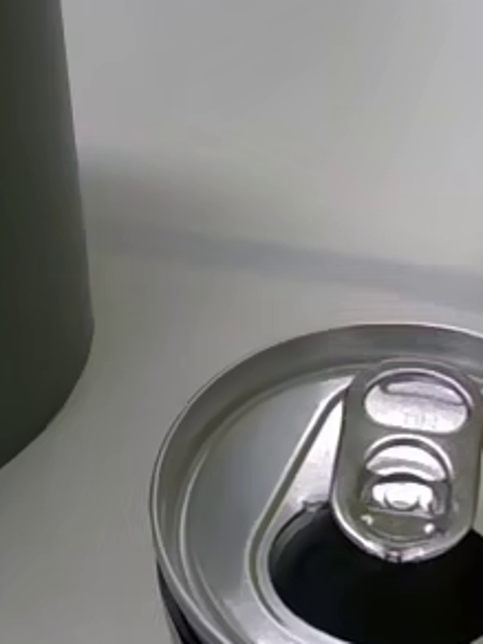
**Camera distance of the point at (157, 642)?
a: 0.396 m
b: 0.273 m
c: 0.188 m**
c

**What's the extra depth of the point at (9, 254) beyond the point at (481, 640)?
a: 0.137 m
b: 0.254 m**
a

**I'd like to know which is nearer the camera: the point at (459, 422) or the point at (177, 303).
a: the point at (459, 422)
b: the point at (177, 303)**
a

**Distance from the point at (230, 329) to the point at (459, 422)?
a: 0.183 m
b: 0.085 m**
a

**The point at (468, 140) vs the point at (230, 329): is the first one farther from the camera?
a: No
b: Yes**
b

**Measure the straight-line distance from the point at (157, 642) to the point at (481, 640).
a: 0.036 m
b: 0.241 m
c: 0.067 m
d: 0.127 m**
d

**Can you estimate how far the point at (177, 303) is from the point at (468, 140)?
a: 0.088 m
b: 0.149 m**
b

